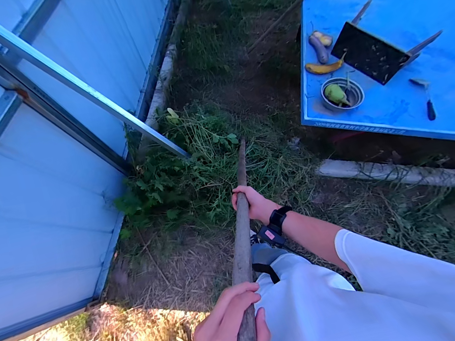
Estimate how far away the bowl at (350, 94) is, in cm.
107.7
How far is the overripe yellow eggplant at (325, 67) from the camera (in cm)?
118.1
